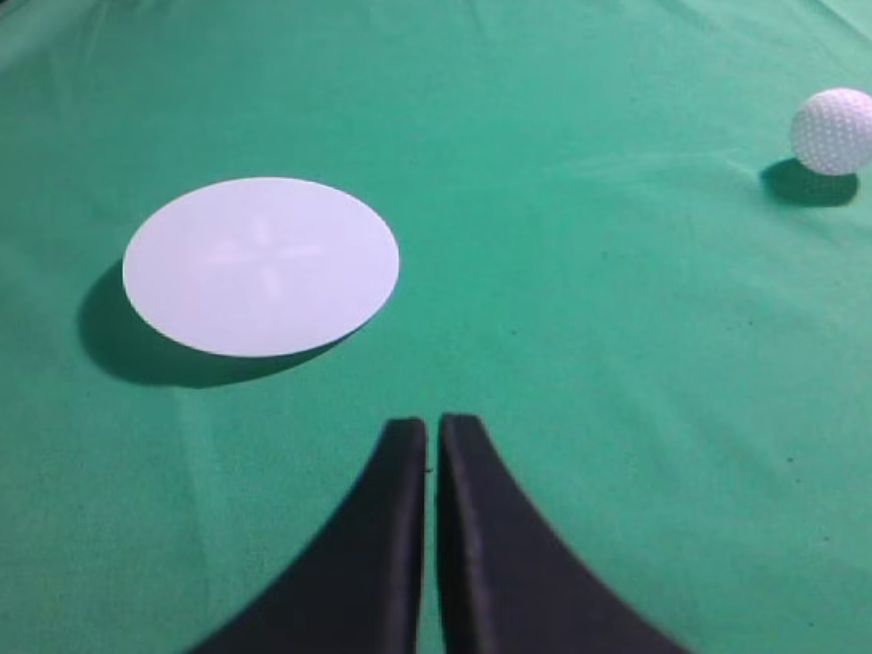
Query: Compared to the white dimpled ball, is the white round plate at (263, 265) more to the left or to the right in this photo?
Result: Left
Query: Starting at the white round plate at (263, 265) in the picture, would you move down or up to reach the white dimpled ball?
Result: Up
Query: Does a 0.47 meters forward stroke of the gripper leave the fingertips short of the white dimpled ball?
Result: No
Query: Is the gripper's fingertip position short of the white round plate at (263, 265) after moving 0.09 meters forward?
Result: Yes
